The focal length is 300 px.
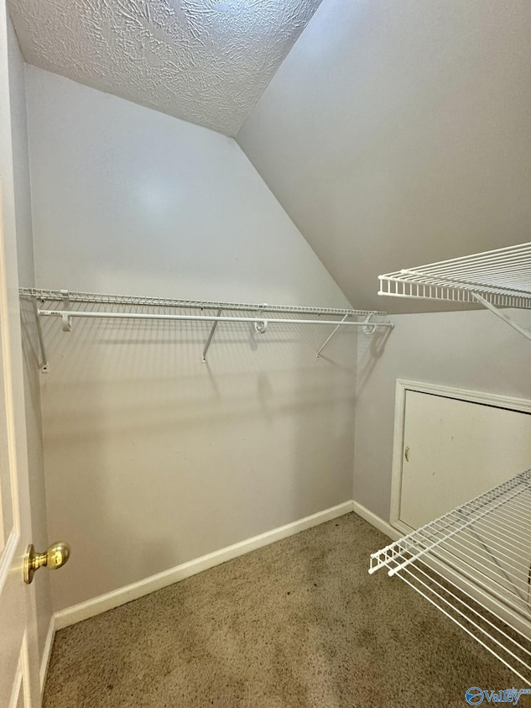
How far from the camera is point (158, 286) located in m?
1.50

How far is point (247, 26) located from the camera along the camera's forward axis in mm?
1057

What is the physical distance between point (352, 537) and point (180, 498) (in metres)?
1.20

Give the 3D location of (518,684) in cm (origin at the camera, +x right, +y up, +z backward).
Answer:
(99, -129, -118)

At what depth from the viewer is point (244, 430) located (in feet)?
5.96

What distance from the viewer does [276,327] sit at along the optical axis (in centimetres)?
185

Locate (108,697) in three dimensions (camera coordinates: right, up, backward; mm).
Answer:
(-602, -1318, -1152)

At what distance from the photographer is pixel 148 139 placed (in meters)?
1.43

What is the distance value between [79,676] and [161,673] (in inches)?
13.0

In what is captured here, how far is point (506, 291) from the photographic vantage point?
1089 mm

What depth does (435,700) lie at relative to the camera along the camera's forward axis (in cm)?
113

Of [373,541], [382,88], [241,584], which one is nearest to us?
[382,88]

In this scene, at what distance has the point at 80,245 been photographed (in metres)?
1.32

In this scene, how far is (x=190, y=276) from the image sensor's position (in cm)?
157

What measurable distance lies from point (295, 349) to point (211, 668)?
1569 mm

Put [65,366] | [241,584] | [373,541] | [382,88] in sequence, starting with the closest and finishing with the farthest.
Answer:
[382,88] → [65,366] → [241,584] → [373,541]

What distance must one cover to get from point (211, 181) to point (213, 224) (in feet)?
0.73

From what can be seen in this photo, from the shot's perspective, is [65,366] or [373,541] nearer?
[65,366]

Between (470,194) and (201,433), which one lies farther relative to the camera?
(201,433)

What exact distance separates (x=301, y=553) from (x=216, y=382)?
121 cm

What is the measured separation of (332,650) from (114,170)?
2.35 metres

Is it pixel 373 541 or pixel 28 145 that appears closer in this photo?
pixel 28 145

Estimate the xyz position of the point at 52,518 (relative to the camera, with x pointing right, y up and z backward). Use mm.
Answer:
(-965, -745, -1357)
